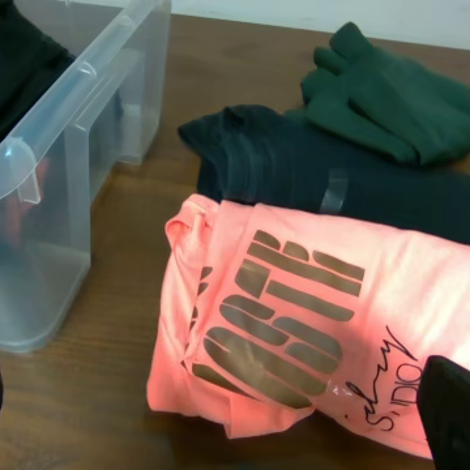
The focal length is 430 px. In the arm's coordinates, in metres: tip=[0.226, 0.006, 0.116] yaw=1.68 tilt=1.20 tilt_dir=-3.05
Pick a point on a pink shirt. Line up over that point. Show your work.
Pink shirt: at (330, 325)
Going straight down, the gripper lands: below the picture
Gap right in the picture ≈ 0.062 m
Gap up in the picture ≈ 0.068 m
Picture right, in the arm's axes = (cos(yaw), sin(yaw)) = (cos(1.68), sin(1.68)) = (-0.109, 0.994)
Picture up, in the arm's axes = (-sin(yaw), cos(yaw)) = (-0.994, -0.109)
Move = gap right × picture right + gap up × picture up = 0.062 × (-0.109, 0.994) + 0.068 × (-0.994, -0.109) = (-0.074, 0.054) m
Target = tip + move = (0.226, 0.006) + (-0.074, 0.054) = (0.152, 0.060) m
Length of the move = √((-0.074)² + 0.054²) = 0.092 m
Lined up to begin with (within 0.02 m)? 0.092 ≥ 0.02, so no
